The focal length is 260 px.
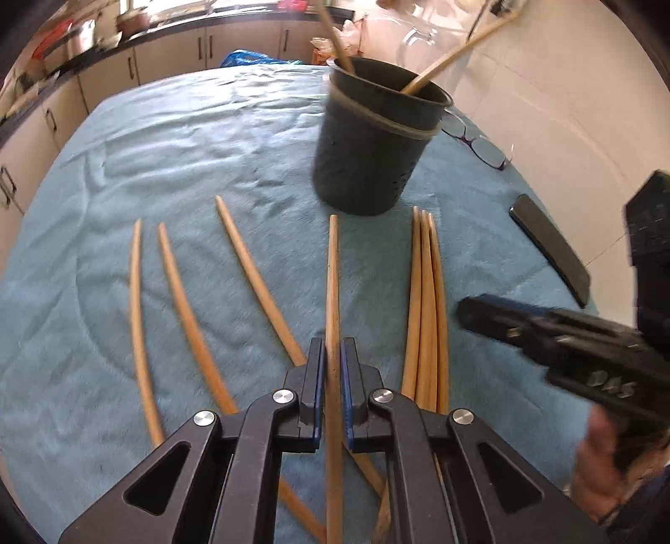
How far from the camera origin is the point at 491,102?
41.5cm

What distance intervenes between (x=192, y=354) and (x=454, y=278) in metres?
0.183

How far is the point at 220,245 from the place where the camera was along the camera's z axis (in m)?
0.154

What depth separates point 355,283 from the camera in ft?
0.528

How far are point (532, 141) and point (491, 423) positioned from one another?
54.5 cm

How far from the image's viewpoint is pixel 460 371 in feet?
0.473

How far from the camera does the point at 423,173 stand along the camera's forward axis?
0.781ft

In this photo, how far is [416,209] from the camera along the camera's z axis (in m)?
0.204

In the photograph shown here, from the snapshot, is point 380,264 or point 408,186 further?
point 408,186

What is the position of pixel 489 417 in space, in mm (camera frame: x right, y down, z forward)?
(104, 92, 130)

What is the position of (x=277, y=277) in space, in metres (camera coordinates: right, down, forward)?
(-0.034, -0.001, 0.152)

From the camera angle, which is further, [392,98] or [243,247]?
[243,247]

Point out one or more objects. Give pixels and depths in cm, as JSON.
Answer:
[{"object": "held chopstick", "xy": [333, 293], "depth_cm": 14.5}, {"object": "cup", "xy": [369, 138], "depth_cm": 13.1}]

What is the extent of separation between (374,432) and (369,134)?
0.142m

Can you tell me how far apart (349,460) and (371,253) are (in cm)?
13.0

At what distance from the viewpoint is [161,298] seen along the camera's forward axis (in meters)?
0.129

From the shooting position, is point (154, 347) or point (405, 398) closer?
point (405, 398)

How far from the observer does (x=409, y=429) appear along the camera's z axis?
63 millimetres
